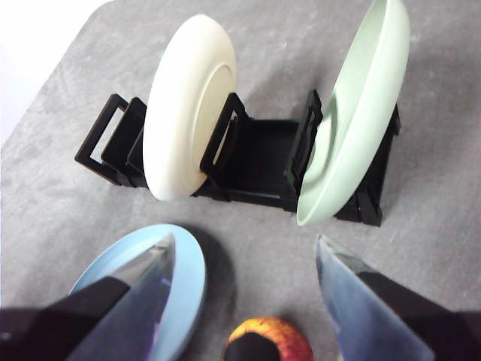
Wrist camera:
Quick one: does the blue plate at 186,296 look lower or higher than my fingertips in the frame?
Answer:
In the frame, the blue plate at 186,296 appears lower than the fingertips.
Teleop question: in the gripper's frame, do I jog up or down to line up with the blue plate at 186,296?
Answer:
For pointing at the blue plate at 186,296, the required vertical shift in gripper coordinates is down.
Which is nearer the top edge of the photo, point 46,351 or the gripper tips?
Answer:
The gripper tips are nearer the top of the photo than point 46,351.
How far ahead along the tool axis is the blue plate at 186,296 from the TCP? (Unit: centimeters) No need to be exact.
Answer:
Moving straight along its axis, the tool tip reaches the level of the blue plate at 186,296 after 19 centimeters.
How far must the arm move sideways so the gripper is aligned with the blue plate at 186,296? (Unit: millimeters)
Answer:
Measured sideways from the fingers, the position of the blue plate at 186,296 is 68 millimeters left.
